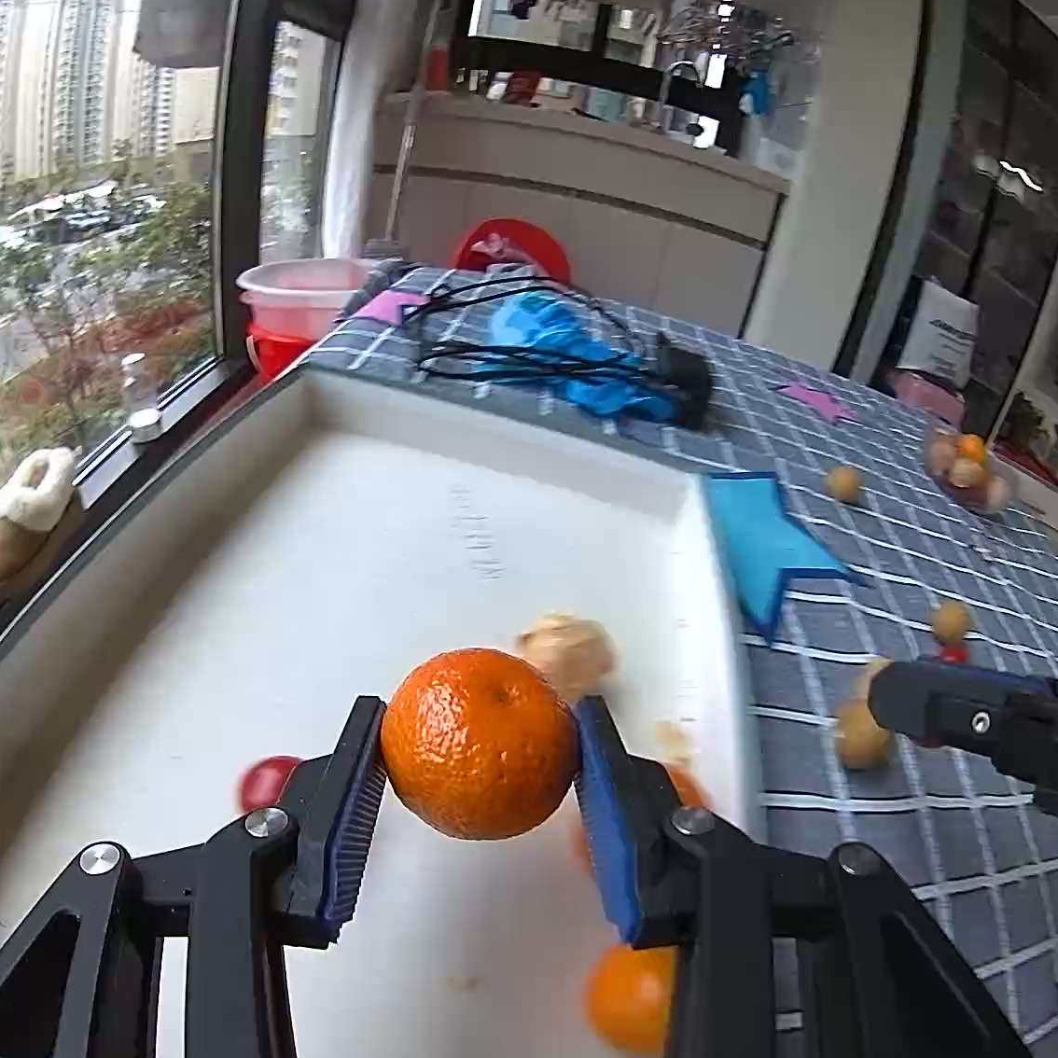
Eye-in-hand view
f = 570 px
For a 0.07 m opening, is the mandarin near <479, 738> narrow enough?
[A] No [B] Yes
B
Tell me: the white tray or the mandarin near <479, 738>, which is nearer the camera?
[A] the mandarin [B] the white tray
A
